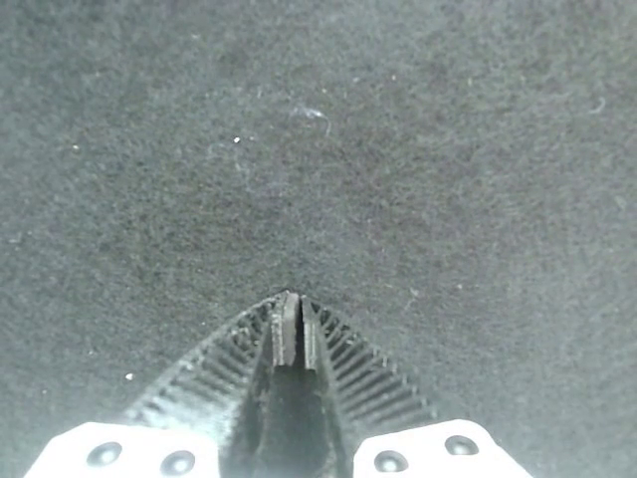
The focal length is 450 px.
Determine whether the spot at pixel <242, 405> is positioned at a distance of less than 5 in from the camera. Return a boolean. true
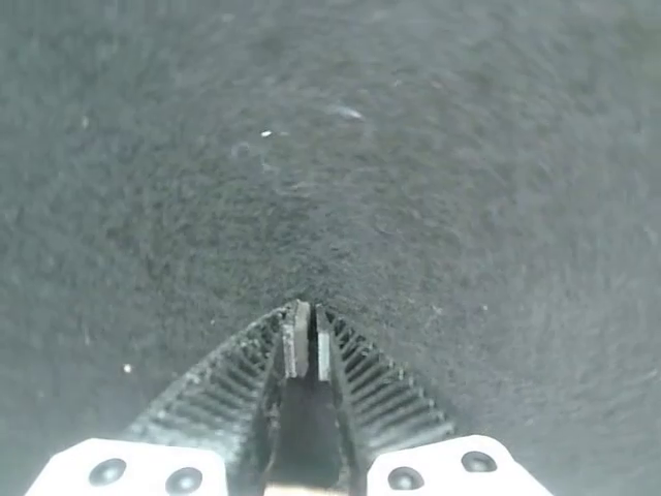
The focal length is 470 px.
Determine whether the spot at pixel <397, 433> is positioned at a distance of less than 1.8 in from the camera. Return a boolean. false
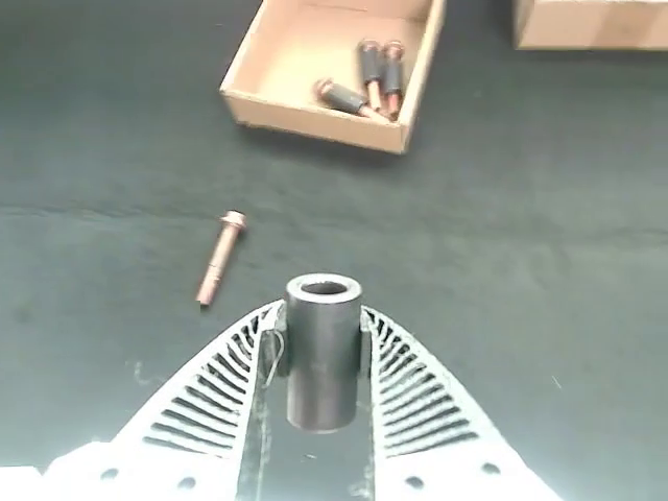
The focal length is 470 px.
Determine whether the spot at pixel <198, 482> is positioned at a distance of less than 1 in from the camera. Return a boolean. false
